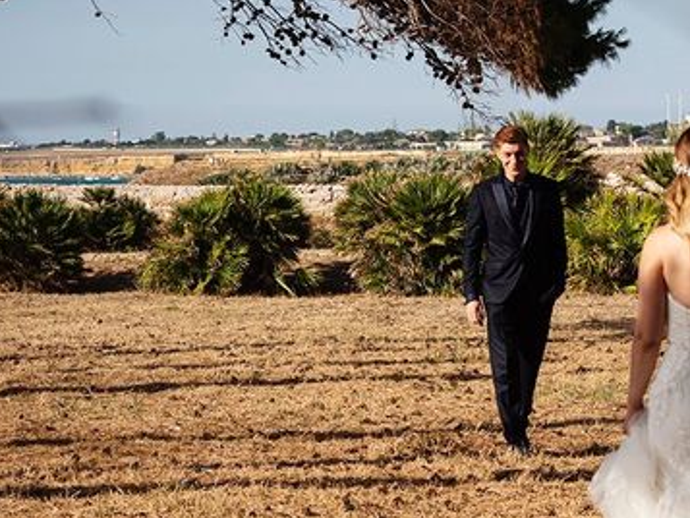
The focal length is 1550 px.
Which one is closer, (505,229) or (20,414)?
(505,229)

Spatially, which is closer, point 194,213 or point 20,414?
point 20,414

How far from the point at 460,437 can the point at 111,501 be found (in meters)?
2.90

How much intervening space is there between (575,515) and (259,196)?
14859 mm

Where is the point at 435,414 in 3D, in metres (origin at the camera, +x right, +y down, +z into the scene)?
(0.69, 1.18, 11.65)

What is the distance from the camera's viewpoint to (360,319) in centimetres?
1858

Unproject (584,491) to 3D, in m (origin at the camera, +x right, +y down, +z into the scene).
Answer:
(1.34, 1.30, 8.59)

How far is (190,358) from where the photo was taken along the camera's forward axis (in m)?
15.3

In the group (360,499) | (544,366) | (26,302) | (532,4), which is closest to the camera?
(360,499)

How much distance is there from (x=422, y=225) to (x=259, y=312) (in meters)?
3.27

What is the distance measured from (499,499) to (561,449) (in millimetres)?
1638

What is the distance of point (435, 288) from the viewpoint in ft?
73.7

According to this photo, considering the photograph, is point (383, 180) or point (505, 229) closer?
point (505, 229)

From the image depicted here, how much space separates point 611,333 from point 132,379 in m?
5.83

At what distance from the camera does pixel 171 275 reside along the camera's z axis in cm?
2288

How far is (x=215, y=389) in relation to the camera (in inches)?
520

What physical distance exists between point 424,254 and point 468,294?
12684 mm

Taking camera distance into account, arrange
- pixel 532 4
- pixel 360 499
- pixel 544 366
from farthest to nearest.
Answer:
1. pixel 544 366
2. pixel 532 4
3. pixel 360 499

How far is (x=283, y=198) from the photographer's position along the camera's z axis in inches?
890

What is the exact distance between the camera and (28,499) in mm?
8733

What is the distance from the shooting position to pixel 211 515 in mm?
8202

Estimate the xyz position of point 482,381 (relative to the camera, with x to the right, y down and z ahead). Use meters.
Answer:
(1.20, 1.07, 13.46)

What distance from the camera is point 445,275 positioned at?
73.9 ft
